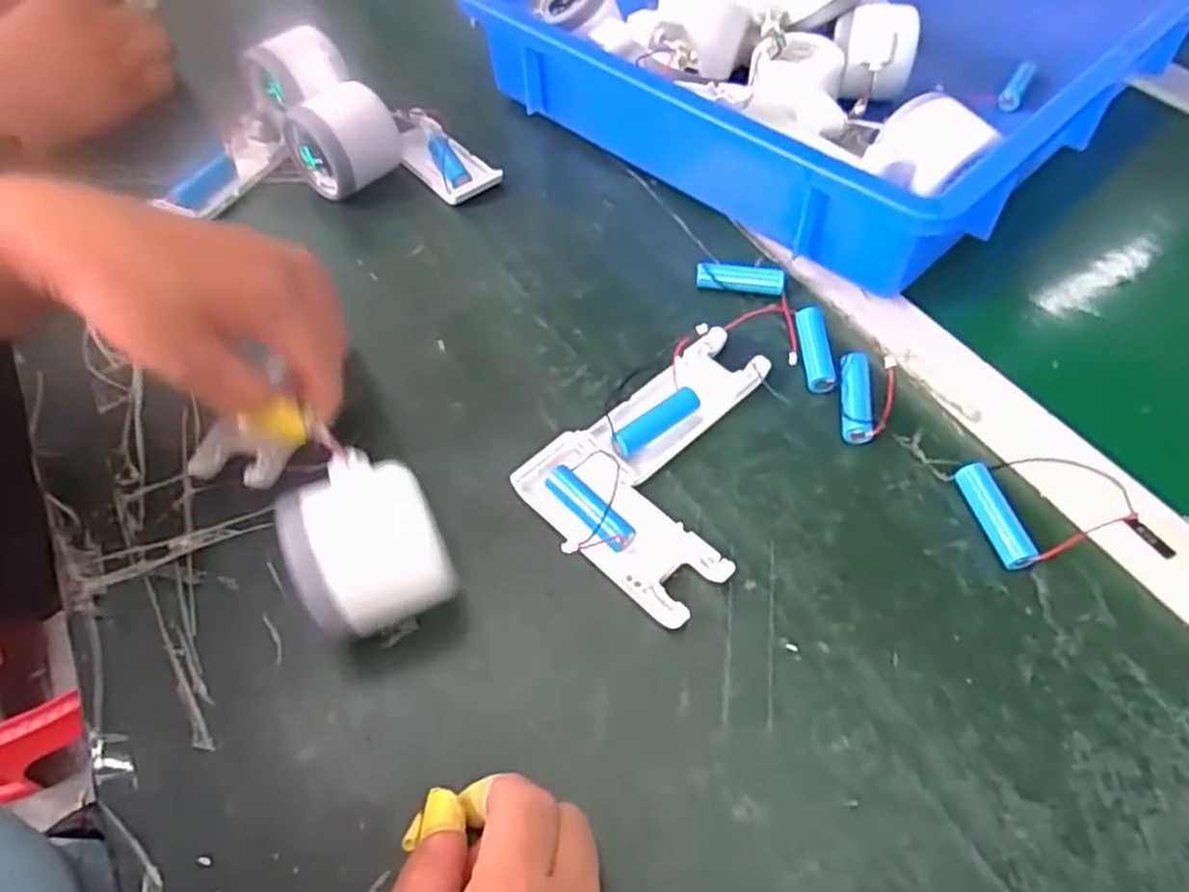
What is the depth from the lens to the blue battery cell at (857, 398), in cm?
38.3
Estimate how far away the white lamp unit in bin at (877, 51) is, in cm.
50.3
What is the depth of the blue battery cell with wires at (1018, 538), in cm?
34.4
